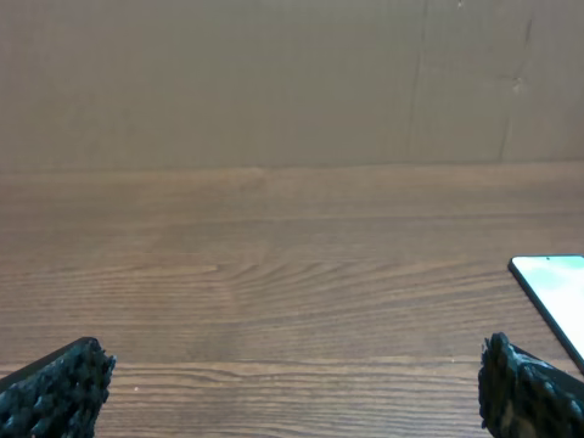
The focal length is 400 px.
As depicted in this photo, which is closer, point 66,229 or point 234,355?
point 234,355

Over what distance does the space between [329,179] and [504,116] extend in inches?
11.00

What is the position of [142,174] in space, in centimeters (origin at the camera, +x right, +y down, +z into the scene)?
(-23.1, -6.9, 61.8)

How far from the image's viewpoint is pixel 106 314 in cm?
35.1

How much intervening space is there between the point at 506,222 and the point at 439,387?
261 mm

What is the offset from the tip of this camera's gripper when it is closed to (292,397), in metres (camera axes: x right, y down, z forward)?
(0.000, 0.089, 0.177)

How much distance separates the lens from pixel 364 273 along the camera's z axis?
38.6 cm

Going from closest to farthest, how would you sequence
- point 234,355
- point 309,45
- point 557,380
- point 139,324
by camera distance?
point 557,380
point 234,355
point 139,324
point 309,45

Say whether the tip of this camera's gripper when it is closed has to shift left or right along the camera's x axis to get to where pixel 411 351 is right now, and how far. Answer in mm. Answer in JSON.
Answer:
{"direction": "right", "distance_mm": 91}

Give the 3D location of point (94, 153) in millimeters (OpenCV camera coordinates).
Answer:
(-312, -103, 627)

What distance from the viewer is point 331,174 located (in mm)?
590

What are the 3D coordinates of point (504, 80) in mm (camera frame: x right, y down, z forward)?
(303, -197, 556)

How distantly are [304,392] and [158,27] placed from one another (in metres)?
0.50

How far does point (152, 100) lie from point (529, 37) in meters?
0.54

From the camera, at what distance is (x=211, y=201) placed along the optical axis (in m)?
0.53

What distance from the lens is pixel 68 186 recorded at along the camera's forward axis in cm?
58.9

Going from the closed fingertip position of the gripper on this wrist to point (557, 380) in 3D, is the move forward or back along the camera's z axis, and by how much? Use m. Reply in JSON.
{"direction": "back", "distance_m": 0.024}

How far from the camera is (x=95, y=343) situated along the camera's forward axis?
3.72 inches

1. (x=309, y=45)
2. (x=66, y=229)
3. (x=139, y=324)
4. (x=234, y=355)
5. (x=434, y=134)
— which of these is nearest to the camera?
(x=234, y=355)

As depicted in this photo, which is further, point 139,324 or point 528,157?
point 528,157

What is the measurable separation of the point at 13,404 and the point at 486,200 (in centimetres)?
53.2

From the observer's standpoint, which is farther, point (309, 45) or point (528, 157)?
point (528, 157)

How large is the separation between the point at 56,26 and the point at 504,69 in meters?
0.62

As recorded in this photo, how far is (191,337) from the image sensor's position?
1.061 feet

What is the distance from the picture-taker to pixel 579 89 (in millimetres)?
558

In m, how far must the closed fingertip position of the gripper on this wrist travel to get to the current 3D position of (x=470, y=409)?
0.22

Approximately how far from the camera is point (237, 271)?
0.40 meters
